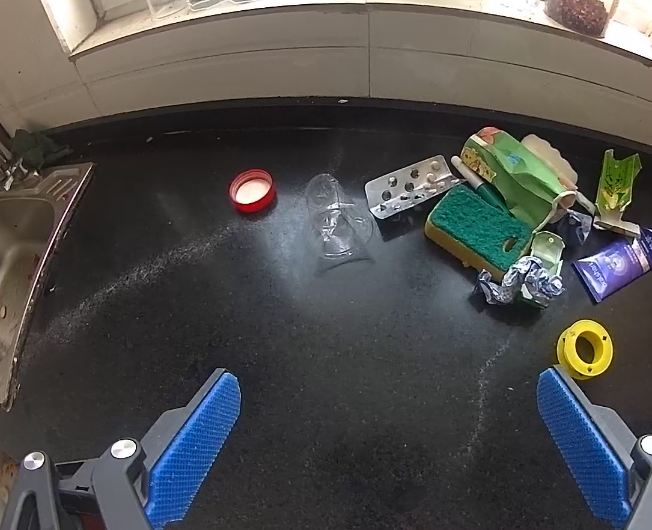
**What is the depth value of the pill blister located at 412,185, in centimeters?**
39.8 centimetres

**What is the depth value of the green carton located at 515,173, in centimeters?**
32.9 centimetres

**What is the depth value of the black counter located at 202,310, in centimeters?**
36.2 centimetres

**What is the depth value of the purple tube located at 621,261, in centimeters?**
31.3 centimetres

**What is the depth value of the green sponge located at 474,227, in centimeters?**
33.7 centimetres

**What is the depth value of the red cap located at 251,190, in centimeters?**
41.3 centimetres

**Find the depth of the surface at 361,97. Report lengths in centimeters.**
42.9 centimetres

